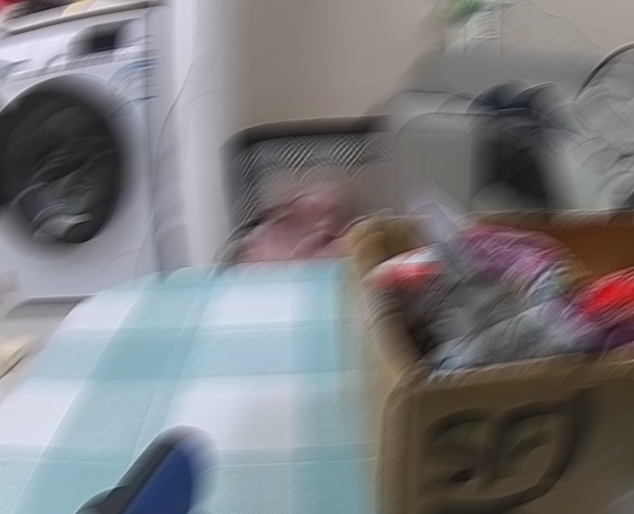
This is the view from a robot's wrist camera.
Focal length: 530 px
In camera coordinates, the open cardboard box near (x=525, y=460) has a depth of 160 mm.
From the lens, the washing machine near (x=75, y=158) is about 1497 mm away.
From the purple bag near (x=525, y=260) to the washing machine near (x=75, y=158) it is 1585 mm.
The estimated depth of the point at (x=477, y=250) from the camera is 179 mm.
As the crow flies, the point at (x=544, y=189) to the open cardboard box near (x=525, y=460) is 1173 mm.
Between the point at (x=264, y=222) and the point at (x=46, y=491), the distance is 1722 mm.
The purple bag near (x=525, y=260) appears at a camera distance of 176 mm.
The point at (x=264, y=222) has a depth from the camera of 1957 mm.
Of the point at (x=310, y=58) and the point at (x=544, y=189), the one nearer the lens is the point at (x=544, y=189).
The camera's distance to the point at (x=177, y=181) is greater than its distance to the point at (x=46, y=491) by 1250 mm.
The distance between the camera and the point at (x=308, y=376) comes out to 357 mm.
